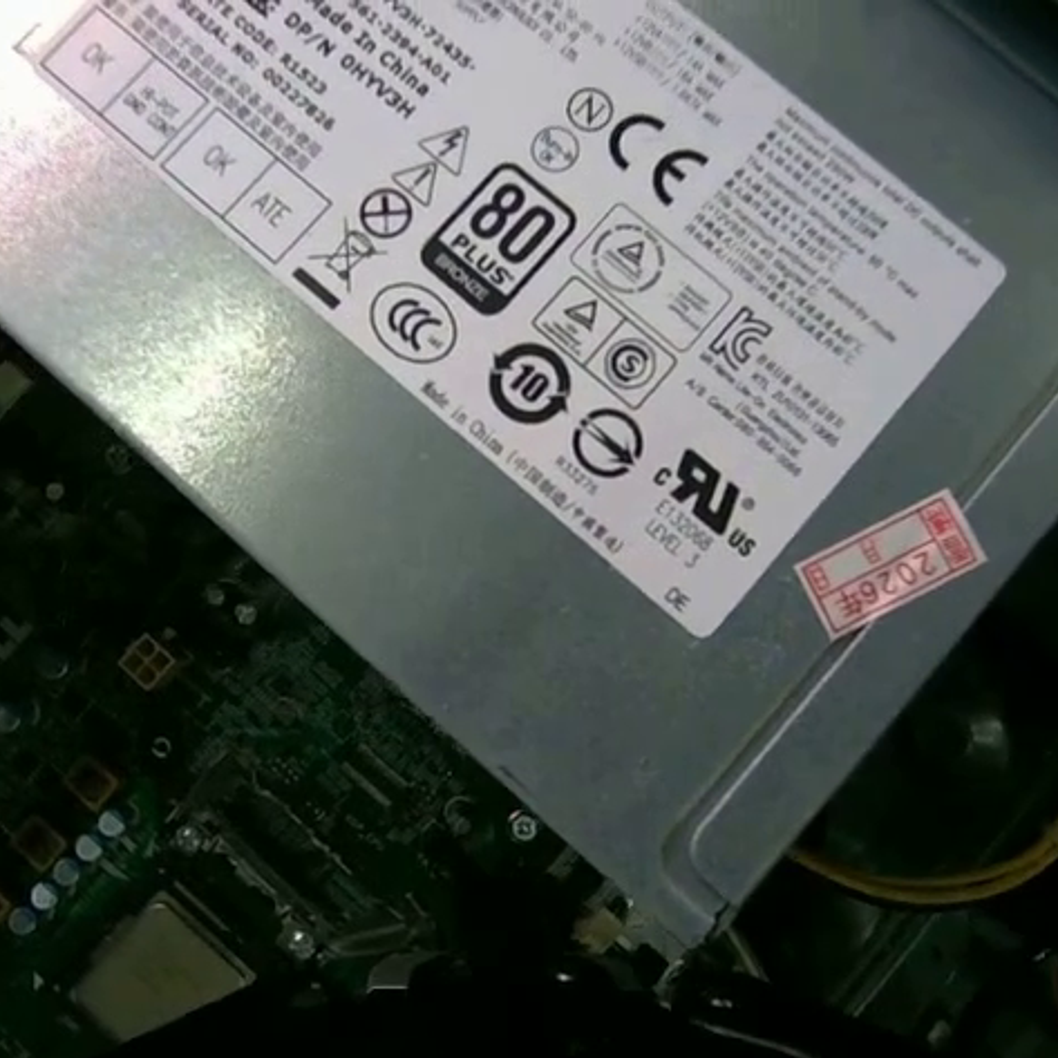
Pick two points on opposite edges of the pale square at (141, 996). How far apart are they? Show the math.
Physical size ≈ 3.3 cm
Opposite edges: (107, 1032), (206, 932)
Size in pixels = √((206 - 107)² + (1032 - 932)²) = 141 px
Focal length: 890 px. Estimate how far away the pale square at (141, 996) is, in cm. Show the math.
Depth = focal length × physical size / size in pixels = 890 × 3.3 / 141 = 20.8 cm
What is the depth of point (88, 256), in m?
0.076
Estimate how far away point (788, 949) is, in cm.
21.4
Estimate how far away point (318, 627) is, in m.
0.216
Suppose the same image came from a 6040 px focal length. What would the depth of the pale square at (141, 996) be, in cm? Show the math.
Depth = focal length × physical size / size in pixels = 6040 × 3.3 / 141 = 141.4 cm
